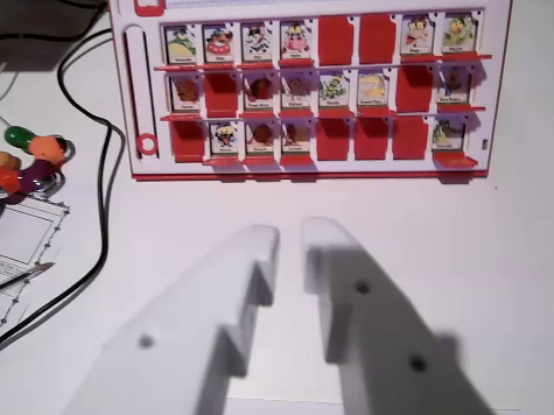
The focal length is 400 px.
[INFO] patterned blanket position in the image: not in frame
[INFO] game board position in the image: column 323, row 50
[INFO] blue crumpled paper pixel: no blue crumpled paper visible
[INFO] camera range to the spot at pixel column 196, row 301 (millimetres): 74
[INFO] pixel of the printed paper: column 8, row 248
